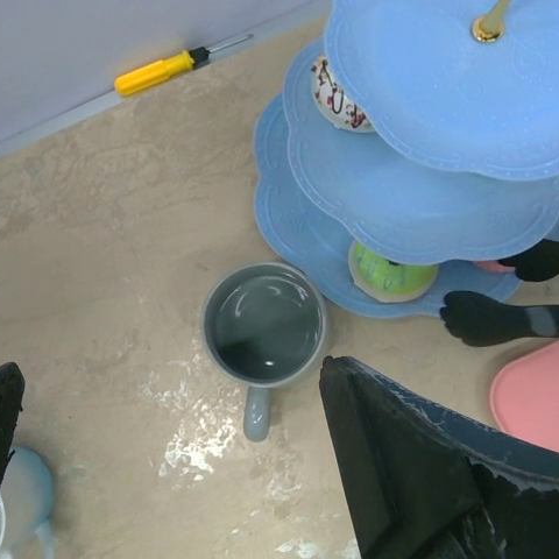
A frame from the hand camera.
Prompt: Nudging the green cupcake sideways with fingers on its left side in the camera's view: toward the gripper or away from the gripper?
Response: Away from the gripper.

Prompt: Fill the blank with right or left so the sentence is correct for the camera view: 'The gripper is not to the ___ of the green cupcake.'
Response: Right.

